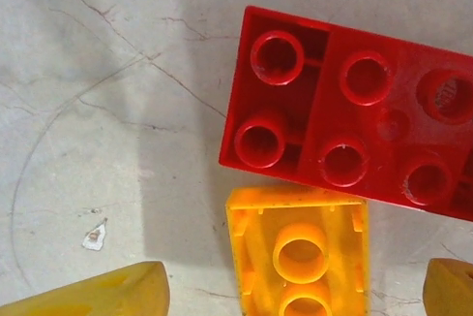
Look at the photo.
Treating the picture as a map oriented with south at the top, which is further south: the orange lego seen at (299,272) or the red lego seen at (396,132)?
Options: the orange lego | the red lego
the red lego
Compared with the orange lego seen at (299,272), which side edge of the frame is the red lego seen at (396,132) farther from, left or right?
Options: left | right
left
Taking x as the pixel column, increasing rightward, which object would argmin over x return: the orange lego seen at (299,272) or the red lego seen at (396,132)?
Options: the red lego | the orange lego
the orange lego
